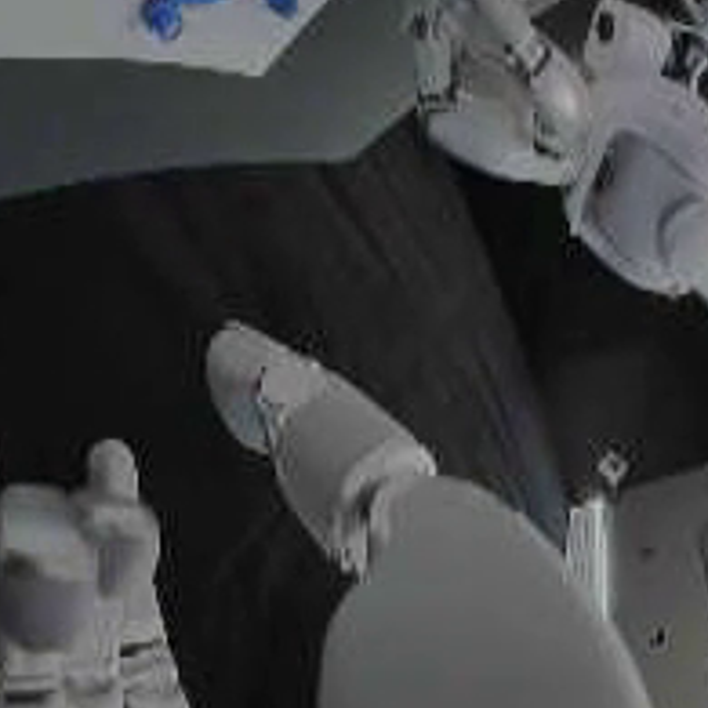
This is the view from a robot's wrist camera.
sensor-to-spot at pixel (9, 85) distance	22 cm.
measured depth of the spot at pixel (299, 23)	39 cm.
lens-to-spot at pixel (306, 81) distance	52 cm.
the spot at pixel (59, 49) depth (from camera)	23 cm.
depth at the spot at pixel (346, 38)	48 cm.
the spot at pixel (34, 121) z-depth	27 cm.
